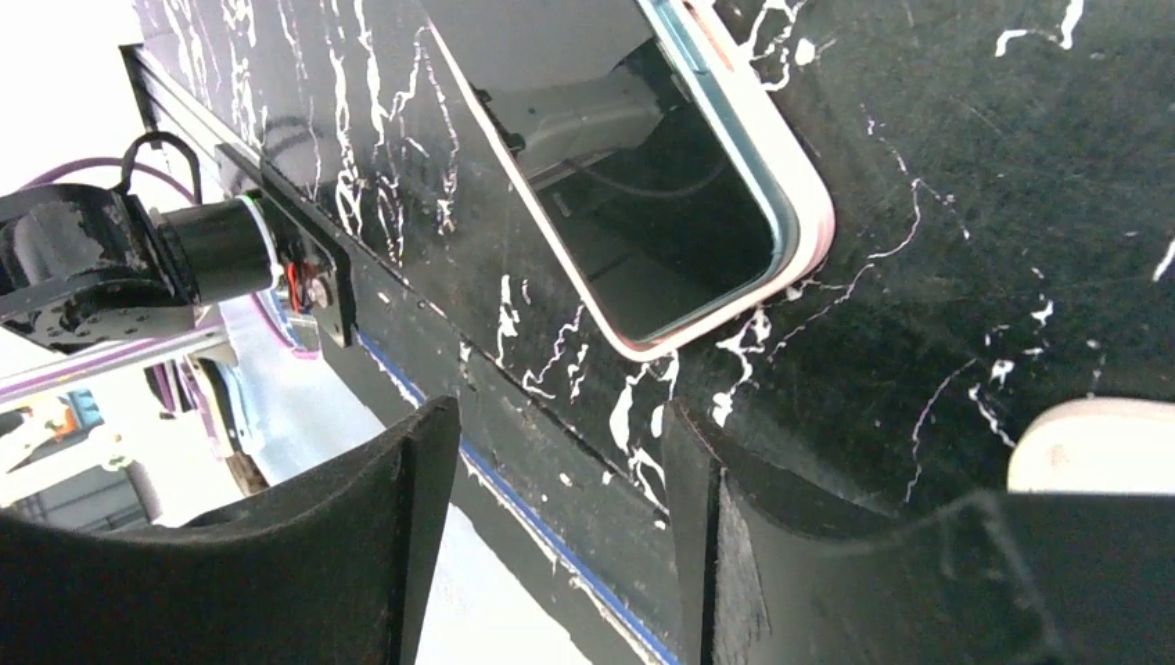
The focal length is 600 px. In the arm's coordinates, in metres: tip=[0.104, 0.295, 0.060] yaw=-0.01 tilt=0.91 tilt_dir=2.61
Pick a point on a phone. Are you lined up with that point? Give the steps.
Phone: at (667, 180)
Going straight down, the gripper lands at: (646, 365)
Gap right in the image ≈ 0.005 m
Gap up in the image ≈ 0.053 m
Image right, in the arm's axes = (cos(yaw), sin(yaw)) = (cos(-0.01), sin(-0.01)) = (1.000, -0.010)
Image up, in the arm's axes = (-sin(yaw), cos(yaw)) = (0.010, 1.000)
Move = gap right × image right + gap up × image up = 0.005 × (1.000, -0.010) + 0.053 × (0.010, 1.000) = (0.006, 0.053) m
New position = tip + move = (0.104, 0.295) + (0.006, 0.053) = (0.110, 0.348) m
Distance to move = √(0.006² + 0.053²) = 0.053 m
Lined up (within 0.02 m)? 0.053 ≥ 0.02, so no
